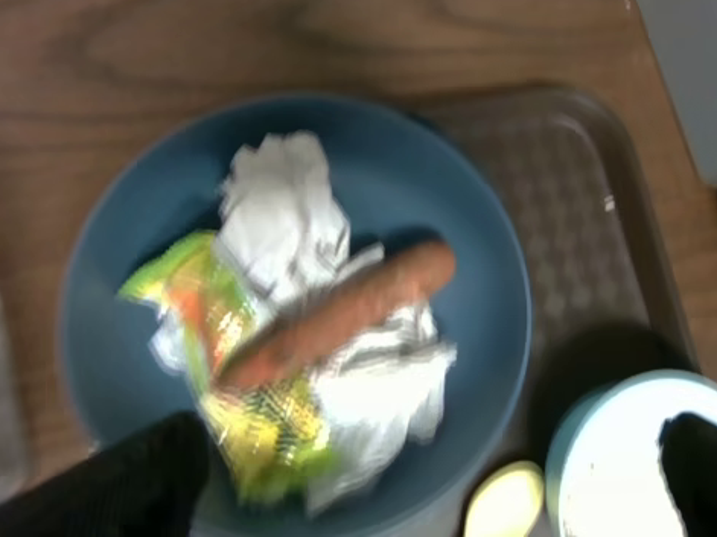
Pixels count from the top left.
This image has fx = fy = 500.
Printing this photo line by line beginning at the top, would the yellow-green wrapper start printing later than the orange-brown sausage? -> Yes
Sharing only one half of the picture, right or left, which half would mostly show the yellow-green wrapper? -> Left
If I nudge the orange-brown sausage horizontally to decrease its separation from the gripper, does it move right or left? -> Right
